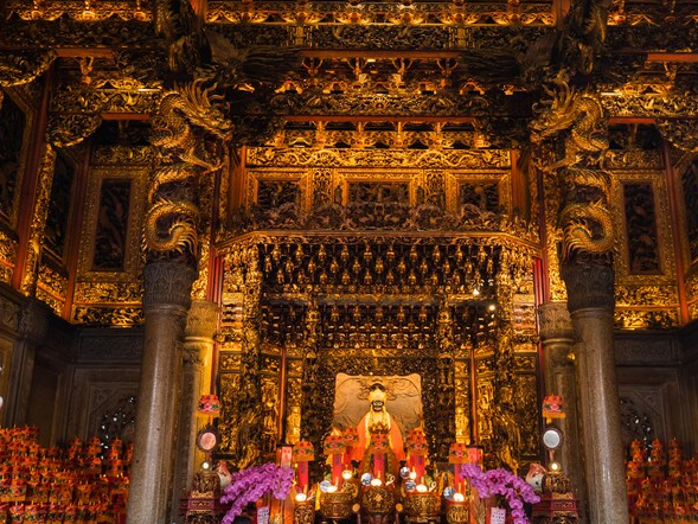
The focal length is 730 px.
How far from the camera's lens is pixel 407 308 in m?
12.1

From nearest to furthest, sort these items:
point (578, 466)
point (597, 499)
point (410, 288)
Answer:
1. point (597, 499)
2. point (578, 466)
3. point (410, 288)

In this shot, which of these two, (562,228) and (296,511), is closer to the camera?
(562,228)

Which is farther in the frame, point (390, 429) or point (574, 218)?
point (390, 429)

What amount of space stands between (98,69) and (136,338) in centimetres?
430

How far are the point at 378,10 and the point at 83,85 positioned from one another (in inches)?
212

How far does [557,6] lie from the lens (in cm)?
889

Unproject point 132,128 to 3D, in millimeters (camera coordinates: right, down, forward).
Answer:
(-3892, -2405, 13165)

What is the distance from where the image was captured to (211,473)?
839cm

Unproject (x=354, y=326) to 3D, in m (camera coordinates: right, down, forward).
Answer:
(0.11, 1.09, 12.40)

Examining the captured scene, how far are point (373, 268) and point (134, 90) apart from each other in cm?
488

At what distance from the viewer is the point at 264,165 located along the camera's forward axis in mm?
12375

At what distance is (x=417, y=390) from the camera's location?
1263cm

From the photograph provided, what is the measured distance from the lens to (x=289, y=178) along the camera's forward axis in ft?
40.5

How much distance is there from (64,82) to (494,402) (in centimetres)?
866

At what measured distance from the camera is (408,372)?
1267 centimetres

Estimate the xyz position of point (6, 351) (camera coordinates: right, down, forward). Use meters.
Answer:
(-4.66, 1.21, 10.16)

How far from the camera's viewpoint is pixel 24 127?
11.3 meters

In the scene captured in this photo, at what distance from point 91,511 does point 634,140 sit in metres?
10.5

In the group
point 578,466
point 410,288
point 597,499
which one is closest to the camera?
point 597,499

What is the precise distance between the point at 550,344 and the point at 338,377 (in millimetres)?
3806

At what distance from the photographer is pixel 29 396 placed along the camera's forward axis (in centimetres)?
1075

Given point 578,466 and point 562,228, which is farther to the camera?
point 578,466
